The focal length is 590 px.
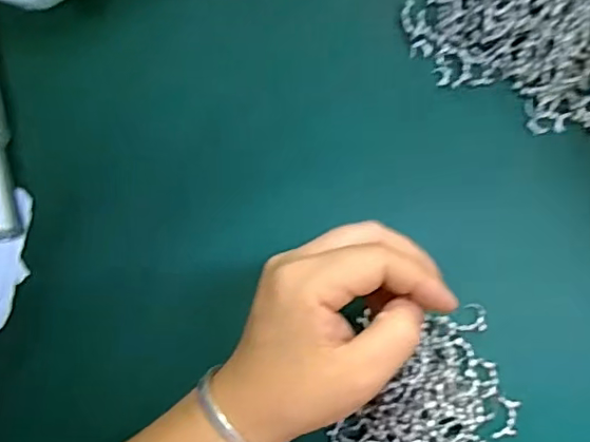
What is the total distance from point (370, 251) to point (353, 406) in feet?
0.213

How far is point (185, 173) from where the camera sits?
14.47 inches

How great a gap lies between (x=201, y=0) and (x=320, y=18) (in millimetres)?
74

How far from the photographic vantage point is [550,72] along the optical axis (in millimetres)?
317

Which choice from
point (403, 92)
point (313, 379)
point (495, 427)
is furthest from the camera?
point (403, 92)

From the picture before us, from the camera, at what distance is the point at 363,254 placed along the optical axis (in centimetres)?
24.5

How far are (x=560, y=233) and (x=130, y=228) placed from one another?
251 mm

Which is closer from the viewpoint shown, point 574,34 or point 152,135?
point 574,34

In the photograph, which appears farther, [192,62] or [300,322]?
[192,62]

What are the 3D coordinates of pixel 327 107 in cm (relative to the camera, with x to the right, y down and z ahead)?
(1.9, -6.6, 35.6)

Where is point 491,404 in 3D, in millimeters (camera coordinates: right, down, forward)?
(102, 97, 304)

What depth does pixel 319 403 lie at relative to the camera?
0.236 metres

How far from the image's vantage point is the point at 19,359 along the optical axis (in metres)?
0.354

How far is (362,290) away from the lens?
244mm

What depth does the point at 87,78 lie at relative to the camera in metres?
0.357

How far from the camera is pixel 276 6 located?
1.191 ft

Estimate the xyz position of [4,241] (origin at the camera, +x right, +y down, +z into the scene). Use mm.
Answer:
(-169, 12, 333)

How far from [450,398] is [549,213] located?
0.115 meters

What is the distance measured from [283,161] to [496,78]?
12.7cm

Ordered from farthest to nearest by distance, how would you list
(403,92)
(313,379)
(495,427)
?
1. (403,92)
2. (495,427)
3. (313,379)

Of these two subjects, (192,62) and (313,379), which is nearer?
(313,379)

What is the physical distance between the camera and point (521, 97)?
328 millimetres
